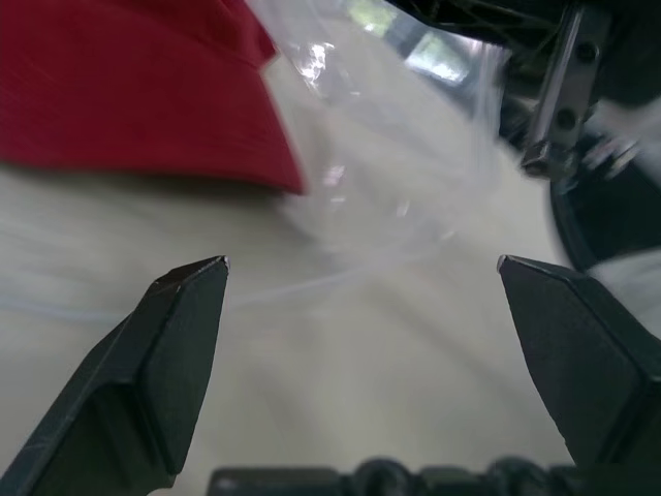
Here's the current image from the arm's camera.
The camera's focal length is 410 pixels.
Depth reading at the spot at 617,444? A rough figure will do. Approx. 6 cm
Depth reading at the spot at 593,379? A rough figure will do. Approx. 7 cm
Depth reading at the spot at 591,91? A rough figure will do. Approx. 12 cm
Depth reading at the spot at 138,341? A rough figure will do. Approx. 6 cm
Depth reading at the spot at 198,295? A rough figure will do. Approx. 8 cm
Depth reading at the spot at 559,85? A rough figure will do. Approx. 11 cm
